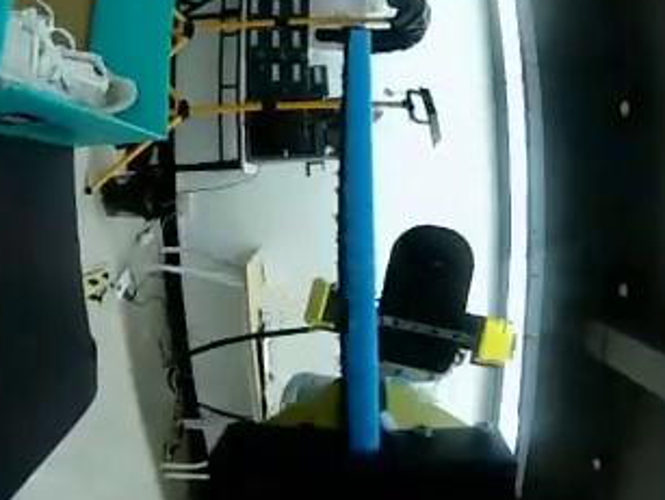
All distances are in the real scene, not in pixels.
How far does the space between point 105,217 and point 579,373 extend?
3599 millimetres

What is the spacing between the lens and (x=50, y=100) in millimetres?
304

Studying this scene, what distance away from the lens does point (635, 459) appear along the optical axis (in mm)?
2697

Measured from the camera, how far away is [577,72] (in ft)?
9.455

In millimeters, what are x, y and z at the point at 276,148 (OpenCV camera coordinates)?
(-339, -604, 2665)

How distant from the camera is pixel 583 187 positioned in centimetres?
302.6

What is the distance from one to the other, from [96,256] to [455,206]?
236.0 centimetres

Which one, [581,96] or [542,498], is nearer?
[581,96]

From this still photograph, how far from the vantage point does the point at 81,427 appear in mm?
1777

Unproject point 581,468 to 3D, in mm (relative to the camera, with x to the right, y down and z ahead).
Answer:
(2229, 2056, 3379)

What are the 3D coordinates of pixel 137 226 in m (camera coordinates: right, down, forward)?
(-1.226, -0.135, 2.683)

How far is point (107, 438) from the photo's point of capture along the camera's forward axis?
2017mm

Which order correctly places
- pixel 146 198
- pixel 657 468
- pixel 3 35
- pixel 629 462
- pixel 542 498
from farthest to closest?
pixel 542 498
pixel 629 462
pixel 657 468
pixel 146 198
pixel 3 35

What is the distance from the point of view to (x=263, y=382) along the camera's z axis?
2.789 meters

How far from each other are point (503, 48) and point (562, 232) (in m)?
1.417

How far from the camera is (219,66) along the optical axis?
2887 mm

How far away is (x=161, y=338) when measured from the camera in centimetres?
300.5

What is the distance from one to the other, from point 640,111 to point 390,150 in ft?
6.126

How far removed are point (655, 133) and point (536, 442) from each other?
264.5 centimetres

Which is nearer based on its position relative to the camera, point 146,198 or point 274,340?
point 146,198

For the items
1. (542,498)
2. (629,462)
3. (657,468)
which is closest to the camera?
(657,468)

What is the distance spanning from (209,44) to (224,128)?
2.023 feet

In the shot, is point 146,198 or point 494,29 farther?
point 494,29
